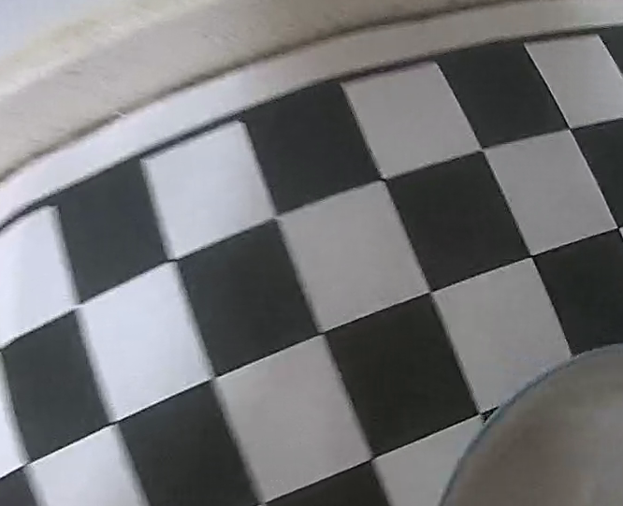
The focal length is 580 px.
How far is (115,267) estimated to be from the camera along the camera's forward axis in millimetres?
191

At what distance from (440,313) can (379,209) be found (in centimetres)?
4.1

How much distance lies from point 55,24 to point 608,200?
0.21m

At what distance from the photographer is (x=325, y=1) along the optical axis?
0.21 metres

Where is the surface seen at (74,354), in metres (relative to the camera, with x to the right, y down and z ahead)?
(-0.082, 0.029, 0.183)

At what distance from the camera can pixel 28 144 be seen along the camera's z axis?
20.8 cm

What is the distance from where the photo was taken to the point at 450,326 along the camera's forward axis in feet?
0.59

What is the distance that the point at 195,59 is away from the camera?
0.688 ft

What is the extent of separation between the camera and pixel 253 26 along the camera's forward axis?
20.9 centimetres

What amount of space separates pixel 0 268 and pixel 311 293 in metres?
0.12

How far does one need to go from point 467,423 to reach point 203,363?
0.284 feet

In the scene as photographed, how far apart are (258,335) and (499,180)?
98mm

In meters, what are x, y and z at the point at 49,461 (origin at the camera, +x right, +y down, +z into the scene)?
(-0.092, 0.063, 0.172)

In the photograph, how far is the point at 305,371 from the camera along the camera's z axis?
177 mm

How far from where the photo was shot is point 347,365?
17.7cm

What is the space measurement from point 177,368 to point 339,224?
0.230ft

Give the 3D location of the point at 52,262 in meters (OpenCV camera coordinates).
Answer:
(-0.093, -0.002, 0.193)

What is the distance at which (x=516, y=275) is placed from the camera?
185 millimetres
